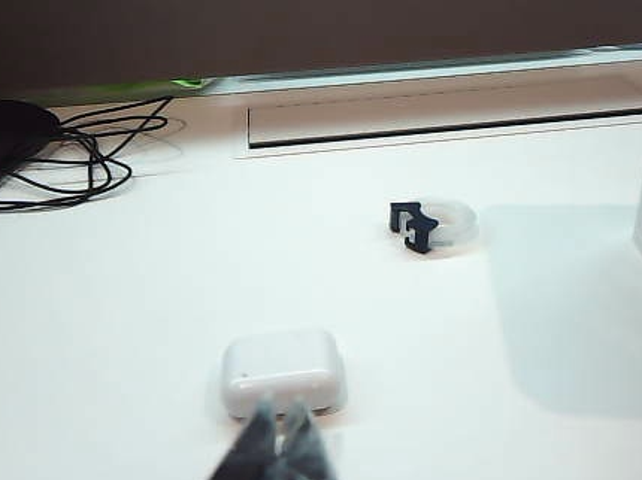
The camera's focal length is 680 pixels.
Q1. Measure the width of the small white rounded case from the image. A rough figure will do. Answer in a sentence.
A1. I'd put it at 38 mm.

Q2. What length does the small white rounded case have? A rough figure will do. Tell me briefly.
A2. Roughly 56 mm.

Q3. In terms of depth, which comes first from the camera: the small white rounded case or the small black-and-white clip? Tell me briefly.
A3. Going with the small white rounded case.

